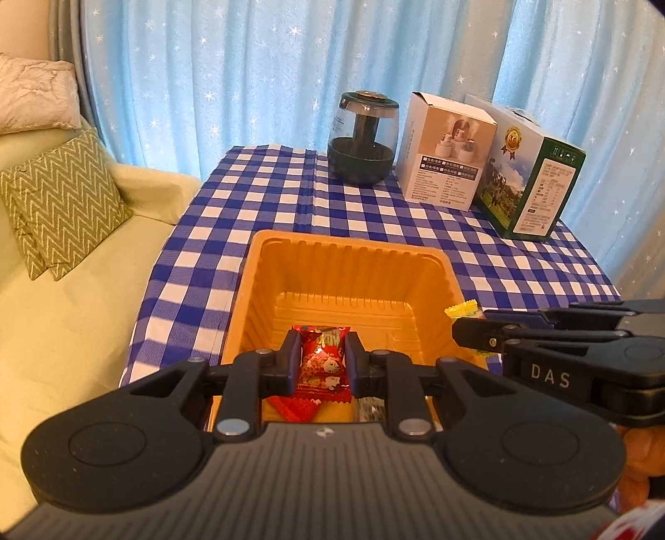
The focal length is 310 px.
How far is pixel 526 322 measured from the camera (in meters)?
0.159

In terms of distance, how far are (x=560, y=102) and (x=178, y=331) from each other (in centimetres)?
92.3

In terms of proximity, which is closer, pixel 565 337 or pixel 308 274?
pixel 565 337

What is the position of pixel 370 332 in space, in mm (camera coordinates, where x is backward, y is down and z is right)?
(-324, 74, 49)

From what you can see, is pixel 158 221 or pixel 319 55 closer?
pixel 319 55

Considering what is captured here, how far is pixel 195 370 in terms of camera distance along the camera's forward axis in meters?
0.084

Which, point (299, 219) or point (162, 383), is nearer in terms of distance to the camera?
point (162, 383)

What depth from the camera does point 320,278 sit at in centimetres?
34.1

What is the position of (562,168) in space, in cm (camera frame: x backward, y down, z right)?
(-39.5, -16.2, 40.8)

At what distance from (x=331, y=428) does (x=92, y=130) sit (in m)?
1.225

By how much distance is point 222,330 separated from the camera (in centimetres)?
29.8

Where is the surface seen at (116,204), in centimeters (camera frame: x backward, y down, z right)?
(-87.4, -20.1, -70.8)

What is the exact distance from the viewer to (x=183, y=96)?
82.7 cm

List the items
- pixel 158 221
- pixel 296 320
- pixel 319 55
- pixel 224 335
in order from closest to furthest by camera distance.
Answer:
pixel 224 335
pixel 296 320
pixel 319 55
pixel 158 221

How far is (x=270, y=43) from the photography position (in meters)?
0.671

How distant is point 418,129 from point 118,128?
111.1cm

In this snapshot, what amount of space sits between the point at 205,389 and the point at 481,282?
405 mm

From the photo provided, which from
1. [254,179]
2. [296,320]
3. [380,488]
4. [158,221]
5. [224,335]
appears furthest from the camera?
[158,221]

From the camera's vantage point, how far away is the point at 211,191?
0.491 meters

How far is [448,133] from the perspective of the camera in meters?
0.457

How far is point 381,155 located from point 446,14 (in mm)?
467

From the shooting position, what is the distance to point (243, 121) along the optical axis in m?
0.851

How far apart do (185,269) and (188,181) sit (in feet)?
2.113
